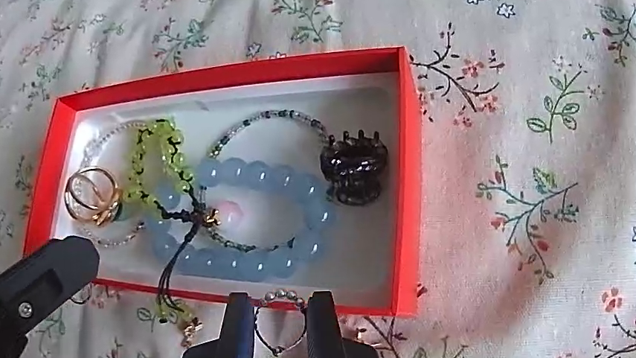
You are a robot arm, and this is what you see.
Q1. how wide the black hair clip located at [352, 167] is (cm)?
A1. about 2.3 cm

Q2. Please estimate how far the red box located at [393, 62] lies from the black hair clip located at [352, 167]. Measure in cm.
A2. about 4.2 cm

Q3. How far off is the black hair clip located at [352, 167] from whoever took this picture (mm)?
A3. about 157 mm

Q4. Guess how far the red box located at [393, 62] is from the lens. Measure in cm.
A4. about 16.0 cm

